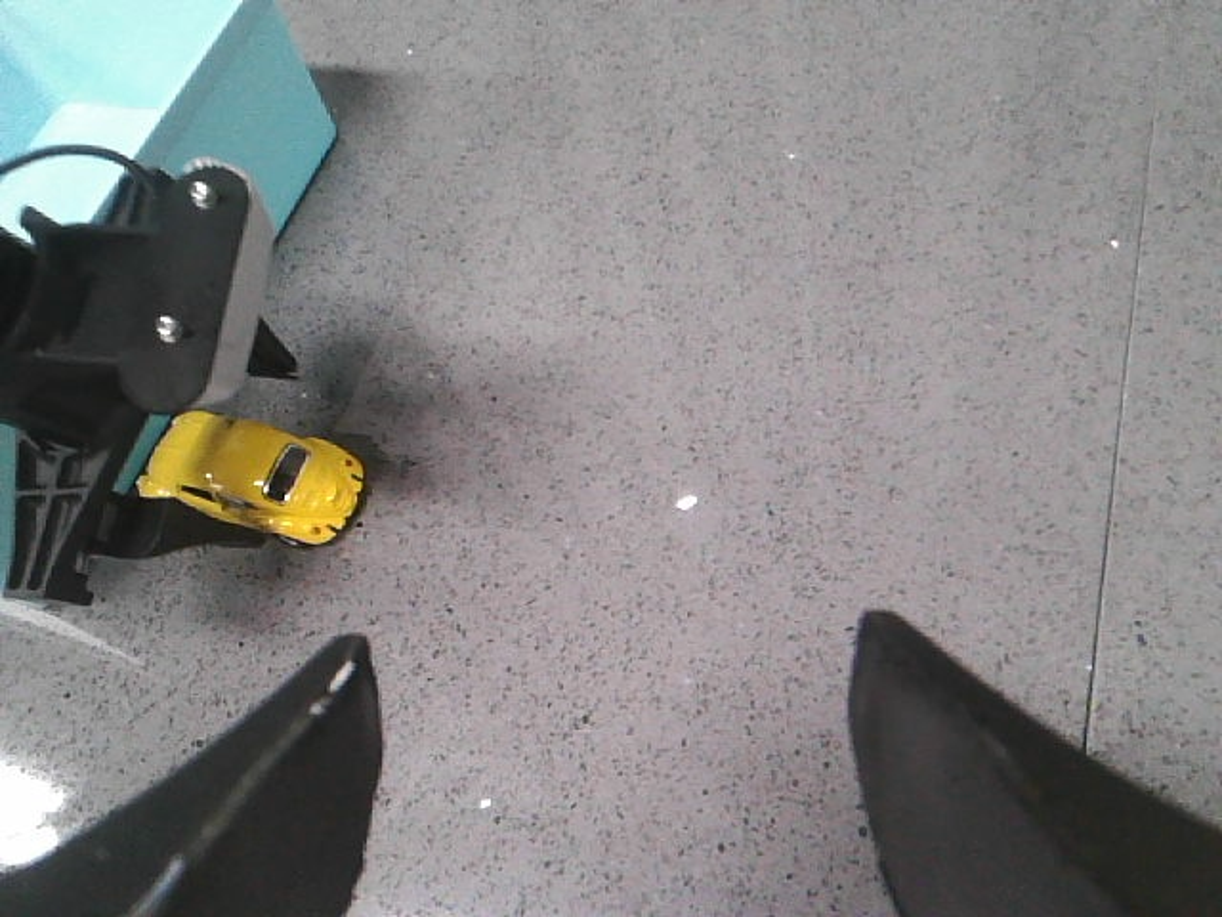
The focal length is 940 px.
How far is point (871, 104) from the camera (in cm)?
46.8
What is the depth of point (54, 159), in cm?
59.0
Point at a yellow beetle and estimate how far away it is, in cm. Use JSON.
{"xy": [256, 476], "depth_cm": 39.5}
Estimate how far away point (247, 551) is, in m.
0.423
